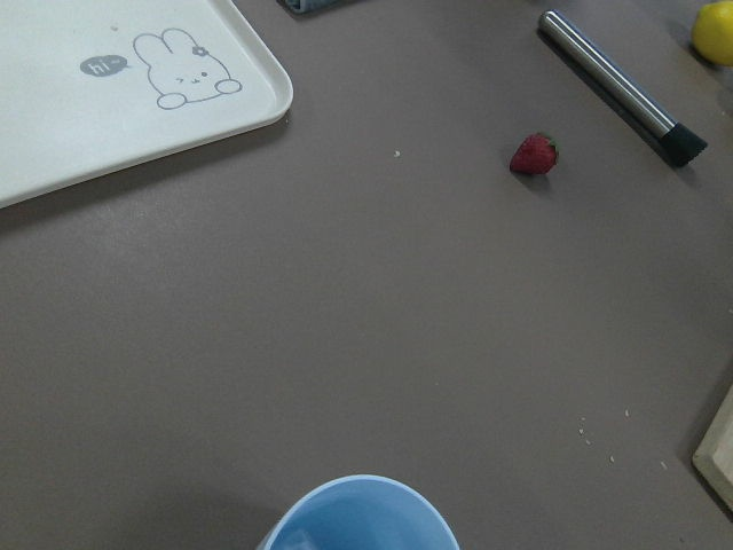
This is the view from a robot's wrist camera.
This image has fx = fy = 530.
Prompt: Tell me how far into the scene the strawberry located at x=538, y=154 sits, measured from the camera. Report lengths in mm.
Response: 435 mm

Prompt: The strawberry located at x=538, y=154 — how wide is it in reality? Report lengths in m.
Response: 0.038 m

